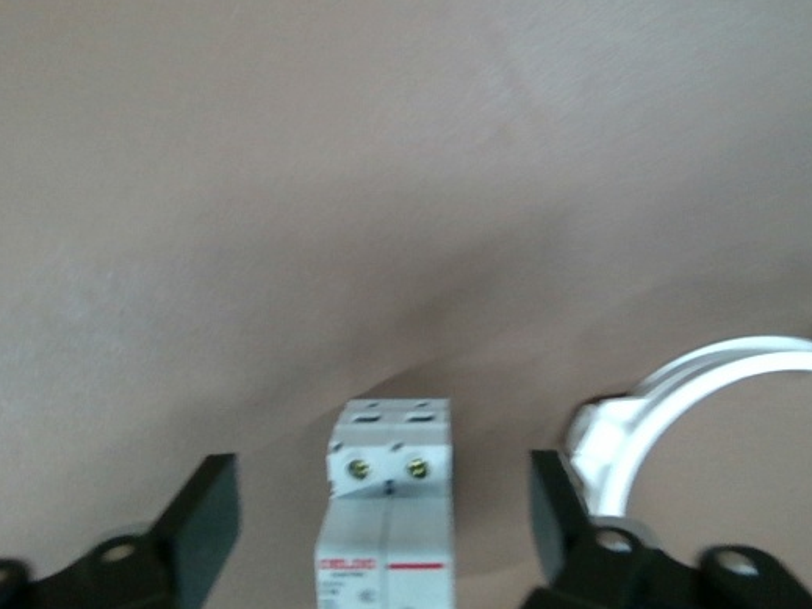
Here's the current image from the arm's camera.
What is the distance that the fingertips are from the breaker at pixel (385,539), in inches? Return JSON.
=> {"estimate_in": 0.7}
